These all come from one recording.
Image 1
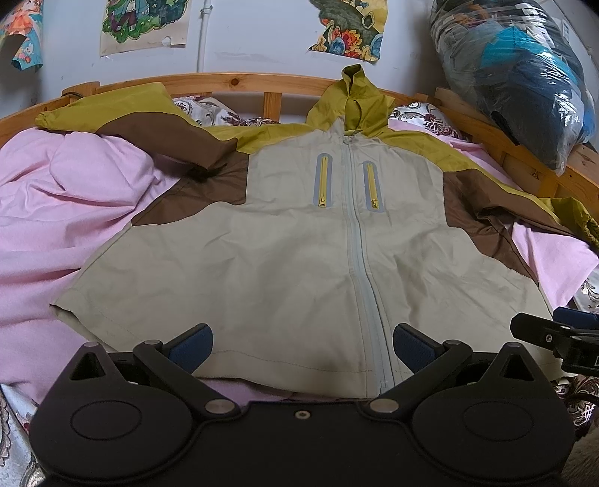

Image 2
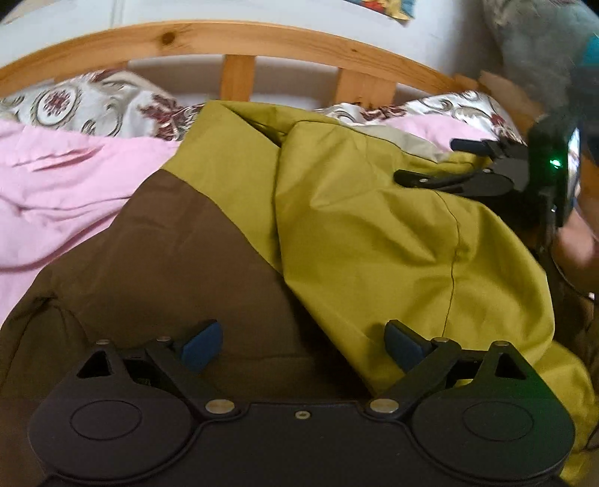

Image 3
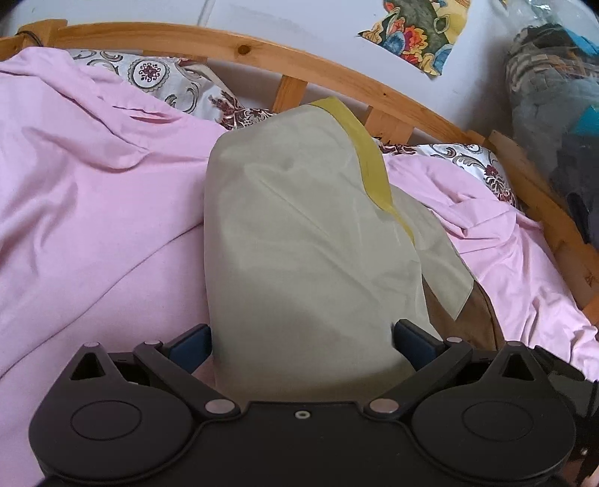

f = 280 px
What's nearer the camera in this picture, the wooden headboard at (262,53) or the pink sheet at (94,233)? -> pink sheet
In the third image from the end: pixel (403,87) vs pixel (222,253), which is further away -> pixel (403,87)
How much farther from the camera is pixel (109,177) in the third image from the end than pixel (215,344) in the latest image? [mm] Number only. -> 174
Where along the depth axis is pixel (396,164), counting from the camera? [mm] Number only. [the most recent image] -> 488
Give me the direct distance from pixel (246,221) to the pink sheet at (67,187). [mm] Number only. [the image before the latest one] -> 185
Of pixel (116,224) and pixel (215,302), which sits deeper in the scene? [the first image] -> pixel (116,224)
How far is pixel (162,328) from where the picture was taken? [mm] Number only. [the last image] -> 174
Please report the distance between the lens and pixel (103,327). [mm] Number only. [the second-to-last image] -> 113
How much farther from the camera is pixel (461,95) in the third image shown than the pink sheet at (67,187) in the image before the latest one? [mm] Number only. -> 393
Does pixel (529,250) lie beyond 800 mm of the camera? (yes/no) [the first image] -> No
